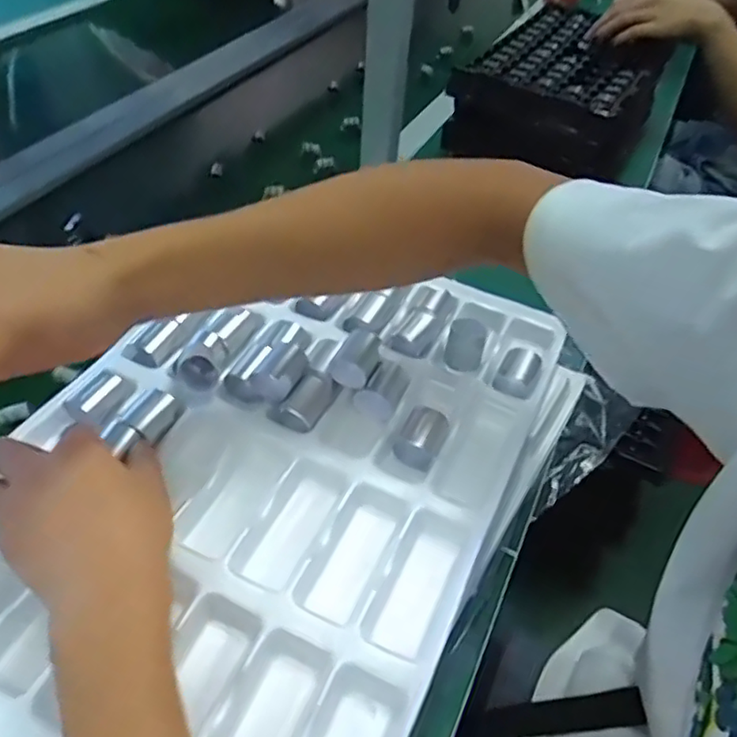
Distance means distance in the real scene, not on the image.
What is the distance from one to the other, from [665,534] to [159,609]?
940mm

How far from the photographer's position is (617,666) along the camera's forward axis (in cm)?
48.8

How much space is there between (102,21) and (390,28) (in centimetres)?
114.2

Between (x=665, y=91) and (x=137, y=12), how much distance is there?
3.920ft

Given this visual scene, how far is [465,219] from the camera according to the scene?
0.385 m

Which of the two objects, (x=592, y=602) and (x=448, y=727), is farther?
(x=592, y=602)

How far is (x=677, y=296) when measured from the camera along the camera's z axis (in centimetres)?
32.1

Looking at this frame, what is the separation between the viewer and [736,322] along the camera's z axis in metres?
0.295

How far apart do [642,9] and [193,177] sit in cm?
78.4

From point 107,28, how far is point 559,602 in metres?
1.632

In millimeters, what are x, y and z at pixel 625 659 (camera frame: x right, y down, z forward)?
(201, 228, 495)

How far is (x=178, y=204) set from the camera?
3.906 feet

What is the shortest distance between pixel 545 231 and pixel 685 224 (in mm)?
72

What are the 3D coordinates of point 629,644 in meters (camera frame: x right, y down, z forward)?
(0.216, 0.229, 0.525)

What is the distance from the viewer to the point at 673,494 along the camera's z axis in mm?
980

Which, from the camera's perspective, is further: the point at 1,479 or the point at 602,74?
the point at 602,74

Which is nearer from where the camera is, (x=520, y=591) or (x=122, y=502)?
(x=122, y=502)

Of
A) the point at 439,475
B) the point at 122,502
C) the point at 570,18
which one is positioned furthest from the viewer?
the point at 570,18

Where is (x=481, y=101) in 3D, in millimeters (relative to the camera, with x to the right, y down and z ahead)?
(129, -305, 721)

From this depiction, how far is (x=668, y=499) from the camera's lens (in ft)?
3.234

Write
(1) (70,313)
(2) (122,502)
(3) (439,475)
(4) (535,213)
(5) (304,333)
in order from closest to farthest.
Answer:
(1) (70,313)
(2) (122,502)
(4) (535,213)
(3) (439,475)
(5) (304,333)

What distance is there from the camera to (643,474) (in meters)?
0.973

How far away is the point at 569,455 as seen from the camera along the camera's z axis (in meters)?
0.505
